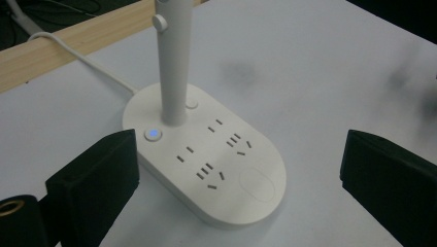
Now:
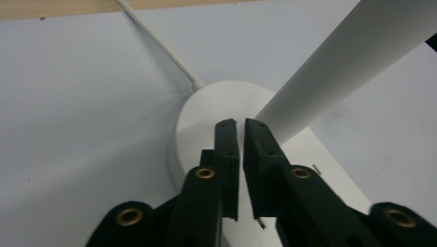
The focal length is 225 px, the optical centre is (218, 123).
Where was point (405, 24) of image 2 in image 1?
[169, 47]
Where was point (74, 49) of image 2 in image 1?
[53, 95]
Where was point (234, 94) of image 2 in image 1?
[157, 91]
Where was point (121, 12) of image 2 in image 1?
[77, 60]
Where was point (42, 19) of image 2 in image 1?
[27, 82]
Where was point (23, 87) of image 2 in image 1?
[29, 127]
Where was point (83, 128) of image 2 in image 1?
[72, 139]
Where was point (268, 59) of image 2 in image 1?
[191, 57]
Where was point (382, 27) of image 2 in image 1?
[164, 49]
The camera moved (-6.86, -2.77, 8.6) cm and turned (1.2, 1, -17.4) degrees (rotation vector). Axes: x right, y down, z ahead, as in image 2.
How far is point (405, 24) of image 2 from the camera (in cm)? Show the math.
Same point in image 1: (169, 47)
Lens distortion: small
With the camera's turn undone = (169, 47) rotated by (-1.2, -1, 17.4) degrees = (190, 40)
Parallax in x = 190 - 405 = -215 px
Pixels from centre = 190 - 218 = -28 px
Depth = (focal length * move right - pixels from centre * move ahead) / parallax = (225 * (-6.86) - (-28) * 8.6) / (-215) = (-1543.5 - (-240.8)) / (-215) = -1302.7 / (-215) = 6.1 cm
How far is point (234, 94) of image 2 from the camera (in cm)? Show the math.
Same point in image 1: (157, 91)
Lens distortion: small
With the camera's turn undone = (157, 91) rotated by (-1.2, -1, 17.4) degrees = (165, 78)
Parallax in x = 165 - 234 = -69 px
Pixels from centre = 165 - 218 = -53 px
Depth = (focal length * move right - pixels from centre * move ahead) / parallax = (225 * (-6.86) - (-53) * 8.6) / (-69) = (-1543.5 - (-455.8)) / (-69) = -1087.7 / (-69) = 15.8 cm
